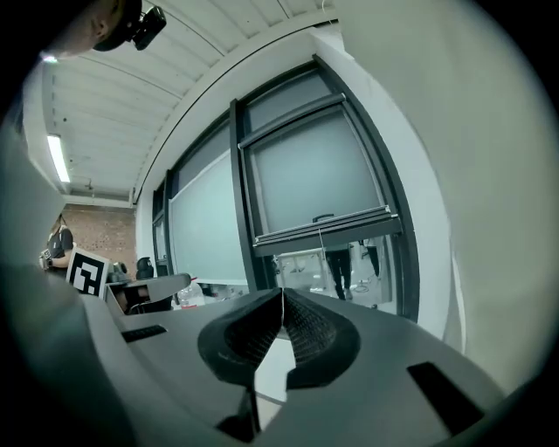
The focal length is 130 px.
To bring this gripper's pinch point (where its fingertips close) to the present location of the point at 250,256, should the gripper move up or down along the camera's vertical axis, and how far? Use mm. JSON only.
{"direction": "down", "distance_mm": 155}

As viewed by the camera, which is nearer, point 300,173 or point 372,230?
point 372,230

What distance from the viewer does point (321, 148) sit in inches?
30.02

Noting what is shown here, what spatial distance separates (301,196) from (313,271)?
0.50 m

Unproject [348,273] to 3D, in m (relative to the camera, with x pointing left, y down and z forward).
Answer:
(-0.429, 0.319, 0.766)

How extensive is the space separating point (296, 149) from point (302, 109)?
0.28m

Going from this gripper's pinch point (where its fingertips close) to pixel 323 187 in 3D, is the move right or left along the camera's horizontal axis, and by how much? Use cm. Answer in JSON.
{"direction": "right", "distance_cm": 25.5}

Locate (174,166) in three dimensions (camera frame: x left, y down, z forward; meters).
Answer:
(1.762, -0.947, 1.704)

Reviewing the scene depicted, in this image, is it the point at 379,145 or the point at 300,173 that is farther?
the point at 300,173

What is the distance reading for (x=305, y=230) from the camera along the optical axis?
2.354 feet

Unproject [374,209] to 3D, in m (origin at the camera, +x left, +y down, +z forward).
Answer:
(-0.446, -0.069, 0.562)

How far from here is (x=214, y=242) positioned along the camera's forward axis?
114.9cm

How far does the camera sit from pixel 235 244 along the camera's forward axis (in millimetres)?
1018

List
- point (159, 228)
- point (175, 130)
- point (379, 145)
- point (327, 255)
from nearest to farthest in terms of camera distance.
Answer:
1. point (379, 145)
2. point (327, 255)
3. point (175, 130)
4. point (159, 228)

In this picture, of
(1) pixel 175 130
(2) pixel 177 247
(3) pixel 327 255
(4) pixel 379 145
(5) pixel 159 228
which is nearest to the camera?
(4) pixel 379 145

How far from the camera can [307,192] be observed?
794mm

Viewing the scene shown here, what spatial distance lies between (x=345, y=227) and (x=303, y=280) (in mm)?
479

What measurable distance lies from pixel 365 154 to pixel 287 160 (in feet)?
1.63

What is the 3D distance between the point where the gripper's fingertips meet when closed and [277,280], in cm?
92.3

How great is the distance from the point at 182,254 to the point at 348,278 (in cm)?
186.2

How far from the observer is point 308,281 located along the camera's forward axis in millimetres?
854

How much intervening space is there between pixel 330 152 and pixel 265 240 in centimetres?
69.4

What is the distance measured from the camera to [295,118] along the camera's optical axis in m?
0.74

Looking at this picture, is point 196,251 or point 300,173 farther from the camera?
point 196,251

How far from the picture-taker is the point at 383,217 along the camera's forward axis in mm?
539

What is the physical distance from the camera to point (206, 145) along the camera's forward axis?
138.1 cm

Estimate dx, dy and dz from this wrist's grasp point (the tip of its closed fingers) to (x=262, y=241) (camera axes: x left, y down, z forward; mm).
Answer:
(118, 58, 727)
